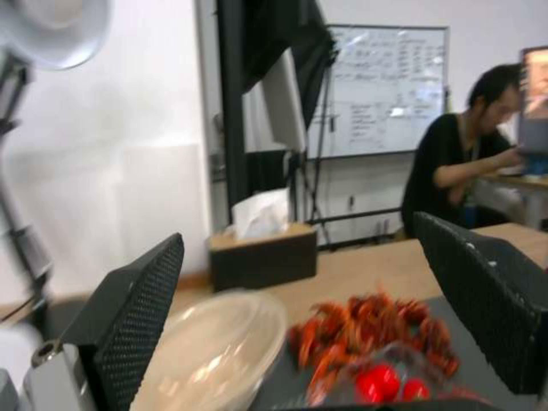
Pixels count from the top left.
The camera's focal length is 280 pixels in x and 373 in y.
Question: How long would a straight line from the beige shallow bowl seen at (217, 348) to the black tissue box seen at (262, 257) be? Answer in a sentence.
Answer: They're about 21.6 cm apart.

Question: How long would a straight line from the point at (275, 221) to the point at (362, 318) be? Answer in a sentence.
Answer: They're about 24.9 cm apart.

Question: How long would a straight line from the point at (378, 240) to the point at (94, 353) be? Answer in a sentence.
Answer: They're about 319.3 cm apart.

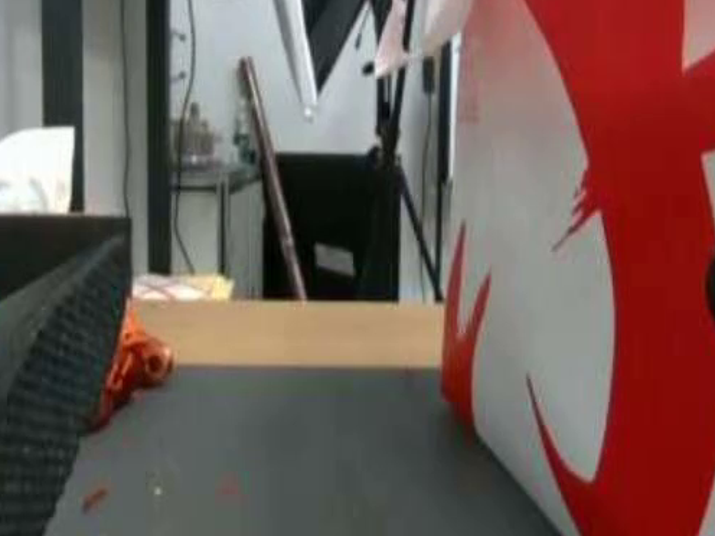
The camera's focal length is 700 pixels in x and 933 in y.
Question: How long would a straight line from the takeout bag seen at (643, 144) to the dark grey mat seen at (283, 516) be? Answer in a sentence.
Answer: They're about 20.8 cm apart.

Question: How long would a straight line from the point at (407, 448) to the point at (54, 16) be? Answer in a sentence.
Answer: They're about 70.5 cm apart.

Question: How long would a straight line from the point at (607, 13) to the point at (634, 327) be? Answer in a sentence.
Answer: They're about 8.0 cm apart.

